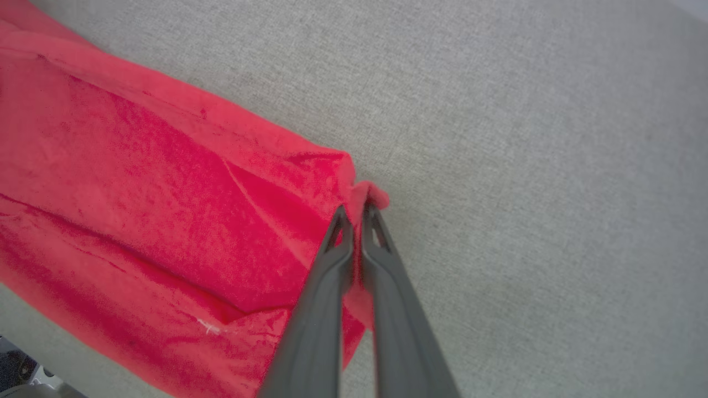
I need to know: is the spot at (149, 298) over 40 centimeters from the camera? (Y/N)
N.
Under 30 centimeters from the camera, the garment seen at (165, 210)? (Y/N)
Y.
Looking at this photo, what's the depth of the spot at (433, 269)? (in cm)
~17 centimeters.
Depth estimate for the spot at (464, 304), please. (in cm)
~17 centimeters.
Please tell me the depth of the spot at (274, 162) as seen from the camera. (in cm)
~17 centimeters.
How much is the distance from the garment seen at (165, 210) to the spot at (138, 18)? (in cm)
~14 centimeters.
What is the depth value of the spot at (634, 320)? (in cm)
~17 centimeters.
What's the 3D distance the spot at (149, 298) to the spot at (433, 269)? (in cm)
~17 centimeters.
